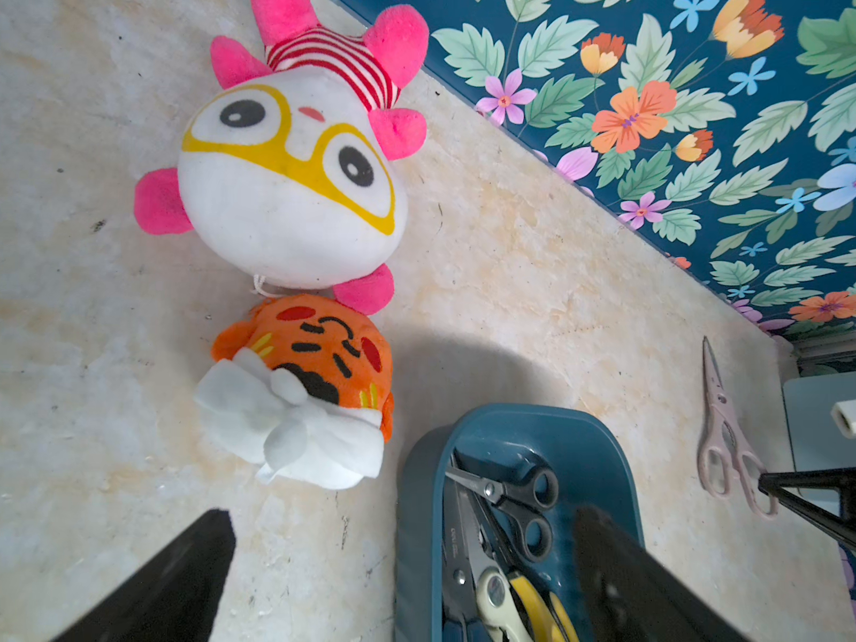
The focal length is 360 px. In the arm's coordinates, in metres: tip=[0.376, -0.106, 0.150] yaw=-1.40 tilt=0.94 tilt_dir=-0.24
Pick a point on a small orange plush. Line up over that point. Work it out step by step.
Small orange plush: at (312, 366)
Going straight down, the gripper lands at: (295, 497)
Gap right in the image: about -0.012 m (measured in the arm's xy plane; from this camera angle, the point appears right of the landing spot)
Gap up in the image: about 0.057 m
Image right, in the arm's axes = (cos(yaw), sin(yaw)) = (cos(-1.40), sin(-1.40)) = (0.170, -0.985)
Image up, in the arm's axes = (-sin(yaw), cos(yaw)) = (0.985, 0.170)
Move = gap right * image right + gap up * image up = -0.012 * (0.170, -0.985) + 0.057 * (0.985, 0.170) = (0.054, 0.022) m
New position = tip + move = (0.376, -0.106) + (0.054, 0.022) = (0.430, -0.084) m
Distance to move = sqrt(0.054^2 + 0.022^2) = 0.058 m
Lined up before the move (within 0.02 m)? 0.058 >= 0.02, so no
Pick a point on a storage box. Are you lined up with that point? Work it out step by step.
Storage box: at (535, 422)
Going straight down, the gripper lands at: (295, 497)
Gap right in the image: about 0.143 m
Gap up in the image: about 0.041 m
Image right, in the arm's axes = (cos(yaw), sin(yaw)) = (cos(-1.40), sin(-1.40)) = (0.170, -0.985)
Image up, in the arm's axes = (-sin(yaw), cos(yaw)) = (0.985, 0.170)
Move = gap right * image right + gap up * image up = 0.143 * (0.170, -0.985) + 0.041 * (0.985, 0.170) = (0.065, -0.134) m
New position = tip + move = (0.376, -0.106) + (0.065, -0.134) = (0.441, -0.240) m
Distance to move = sqrt(0.065^2 + (-0.134)^2) = 0.149 m
Lined up (within 0.02 m)? 0.149 >= 0.02, so no
